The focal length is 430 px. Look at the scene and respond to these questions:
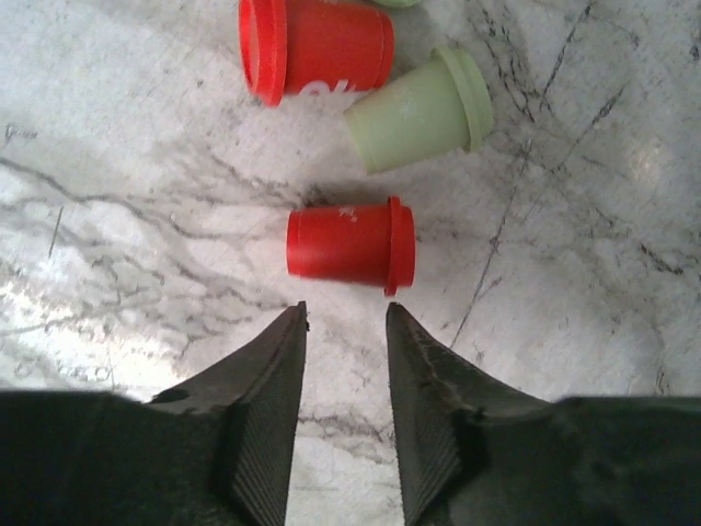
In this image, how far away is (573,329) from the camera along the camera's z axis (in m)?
0.208

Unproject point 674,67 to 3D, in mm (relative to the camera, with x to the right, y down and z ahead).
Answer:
(131, -81, 174)

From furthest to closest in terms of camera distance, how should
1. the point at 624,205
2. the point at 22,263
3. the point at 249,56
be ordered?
the point at 624,205 > the point at 22,263 > the point at 249,56

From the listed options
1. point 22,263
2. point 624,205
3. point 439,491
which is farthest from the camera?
point 624,205

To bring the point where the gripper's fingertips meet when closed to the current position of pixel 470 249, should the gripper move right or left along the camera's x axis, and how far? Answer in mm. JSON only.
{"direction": "right", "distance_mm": 56}

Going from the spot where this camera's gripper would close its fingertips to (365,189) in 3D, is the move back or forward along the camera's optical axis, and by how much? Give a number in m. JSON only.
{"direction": "forward", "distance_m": 0.020}

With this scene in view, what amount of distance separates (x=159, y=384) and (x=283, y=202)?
9.4cm

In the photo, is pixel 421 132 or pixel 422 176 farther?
pixel 422 176

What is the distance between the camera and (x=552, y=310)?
0.664 feet

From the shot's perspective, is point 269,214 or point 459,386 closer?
point 459,386

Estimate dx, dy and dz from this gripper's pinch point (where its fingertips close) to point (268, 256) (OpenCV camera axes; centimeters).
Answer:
(-2.8, -2.1, 2.2)

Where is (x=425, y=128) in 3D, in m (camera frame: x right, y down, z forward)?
(0.023, -0.043, 0.137)

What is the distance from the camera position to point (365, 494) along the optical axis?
0.719 feet

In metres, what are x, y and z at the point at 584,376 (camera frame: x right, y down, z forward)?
(0.119, 0.057, 0.219)

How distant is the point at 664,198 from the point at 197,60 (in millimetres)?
204

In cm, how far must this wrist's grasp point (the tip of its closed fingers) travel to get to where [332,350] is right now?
4.5

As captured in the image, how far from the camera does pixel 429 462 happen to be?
7.4cm

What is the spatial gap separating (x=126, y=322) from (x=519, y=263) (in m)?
0.167

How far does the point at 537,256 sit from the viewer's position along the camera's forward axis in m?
0.192

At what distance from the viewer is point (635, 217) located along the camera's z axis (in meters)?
0.194

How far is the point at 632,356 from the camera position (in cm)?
22.0

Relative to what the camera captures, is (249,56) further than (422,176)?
No

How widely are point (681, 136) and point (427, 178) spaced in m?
0.115

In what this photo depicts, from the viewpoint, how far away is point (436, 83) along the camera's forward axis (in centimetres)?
13.2

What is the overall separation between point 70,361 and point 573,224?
8.62 inches

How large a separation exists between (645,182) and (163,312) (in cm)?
21.4

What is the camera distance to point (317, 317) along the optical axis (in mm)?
183
